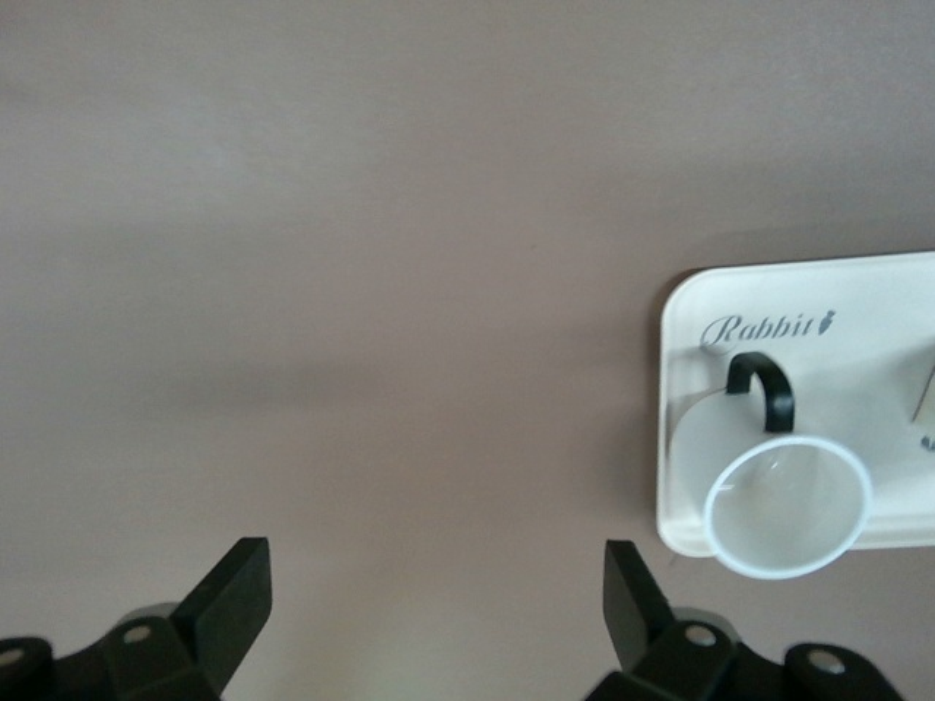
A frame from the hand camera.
Tell me the sideways distance I'd have to cover to line up with the cup. No need to be exact. Tell me briefly.
Roughly 221 millimetres to the right for the cup.
